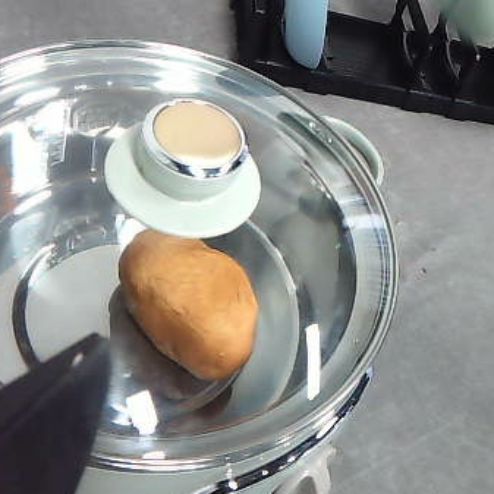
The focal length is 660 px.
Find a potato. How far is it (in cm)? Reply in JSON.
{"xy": [189, 293], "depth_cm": 34.7}
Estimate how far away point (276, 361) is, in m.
0.41
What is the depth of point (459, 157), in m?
0.67
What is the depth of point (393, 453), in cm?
44.2
